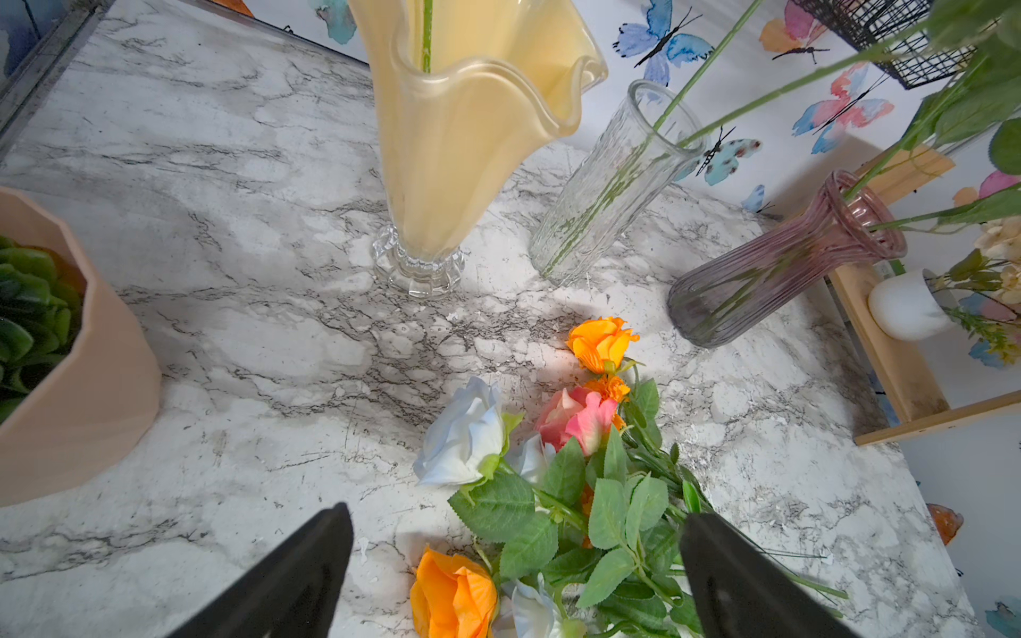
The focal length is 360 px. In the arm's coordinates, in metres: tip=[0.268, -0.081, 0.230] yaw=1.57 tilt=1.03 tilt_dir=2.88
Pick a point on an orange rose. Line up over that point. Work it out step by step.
Orange rose: at (452, 590)
Where the gripper would land: (401, 534)
Gap right in the picture ~ 0.032 m
Gap up in the picture ~ -0.030 m
Picture right, in the arm's axes = (cos(yaw), sin(yaw)) = (cos(1.57), sin(1.57)) = (0.001, 1.000)
Picture up, in the arm's axes = (-sin(yaw), cos(yaw)) = (-1.000, 0.001)
Move = gap right * picture right + gap up * picture up = 0.032 * (0.001, 1.000) + (-0.030) * (-1.000, 0.001) = (0.030, 0.032) m
New position = tip + move = (0.268, -0.081) + (0.030, 0.032) = (0.298, -0.049) m
Distance to move = sqrt(0.030**2 + 0.032**2) = 0.044 m
Lined up before the move (within 0.02 m)? 0.044 >= 0.02, so no
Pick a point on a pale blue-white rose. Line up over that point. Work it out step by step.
Pale blue-white rose: at (466, 433)
Where the gripper would land: (401, 534)
Gap right in the picture ~ 0.017 m
Gap up in the picture ~ 0.050 m
Picture right, in the arm's axes = (cos(yaw), sin(yaw)) = (cos(1.57), sin(1.57)) = (0.001, 1.000)
Picture up, in the arm's axes = (-sin(yaw), cos(yaw)) = (-1.000, 0.001)
Move = gap right * picture right + gap up * picture up = 0.017 * (0.001, 1.000) + 0.050 * (-1.000, 0.001) = (-0.050, 0.017) m
New position = tip + move = (0.268, -0.081) + (-0.050, 0.017) = (0.218, -0.064) m
Distance to move = sqrt((-0.050)**2 + 0.017**2) = 0.053 m
Lined up before the move (within 0.02 m)? 0.053 >= 0.02, so no
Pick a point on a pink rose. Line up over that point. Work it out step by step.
Pink rose: at (576, 415)
Where the gripper would land: (401, 534)
Gap right in the picture ~ 0.115 m
Gap up in the picture ~ 0.078 m
Picture right, in the arm's axes = (cos(yaw), sin(yaw)) = (cos(1.57), sin(1.57)) = (0.001, 1.000)
Picture up, in the arm's axes = (-sin(yaw), cos(yaw)) = (-1.000, 0.001)
Move = gap right * picture right + gap up * picture up = 0.115 * (0.001, 1.000) + 0.078 * (-1.000, 0.001) = (-0.078, 0.115) m
New position = tip + move = (0.268, -0.081) + (-0.078, 0.115) = (0.190, 0.034) m
Distance to move = sqrt((-0.078)**2 + 0.115**2) = 0.139 m
Lined up before the move (within 0.02 m)? 0.139 >= 0.02, so no
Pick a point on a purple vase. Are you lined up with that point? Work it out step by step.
Purple vase: at (735, 288)
Where the gripper would land: (401, 534)
Gap right in the picture ~ 0.320 m
Gap up in the picture ~ 0.228 m
Picture right, in the arm's axes = (cos(yaw), sin(yaw)) = (cos(1.57), sin(1.57)) = (0.001, 1.000)
Picture up, in the arm's axes = (-sin(yaw), cos(yaw)) = (-1.000, 0.001)
Move = gap right * picture right + gap up * picture up = 0.320 * (0.001, 1.000) + 0.228 * (-1.000, 0.001) = (-0.228, 0.320) m
New position = tip + move = (0.268, -0.081) + (-0.228, 0.320) = (0.040, 0.239) m
Distance to move = sqrt((-0.228)**2 + 0.320**2) = 0.393 m
Lined up (within 0.02 m)? 0.393 >= 0.02, so no
